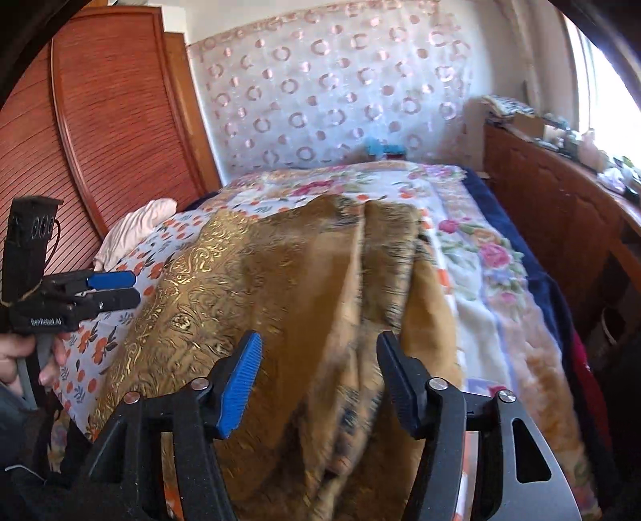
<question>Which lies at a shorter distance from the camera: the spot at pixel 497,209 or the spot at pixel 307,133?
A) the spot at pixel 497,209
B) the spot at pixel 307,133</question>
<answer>A) the spot at pixel 497,209</answer>
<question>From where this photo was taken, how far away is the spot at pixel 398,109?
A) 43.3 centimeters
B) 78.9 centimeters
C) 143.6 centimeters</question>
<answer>C) 143.6 centimeters</answer>
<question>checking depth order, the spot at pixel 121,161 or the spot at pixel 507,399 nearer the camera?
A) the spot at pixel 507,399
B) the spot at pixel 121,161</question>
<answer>A) the spot at pixel 507,399</answer>
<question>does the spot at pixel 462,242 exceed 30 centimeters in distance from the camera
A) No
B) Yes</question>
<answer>B) Yes</answer>
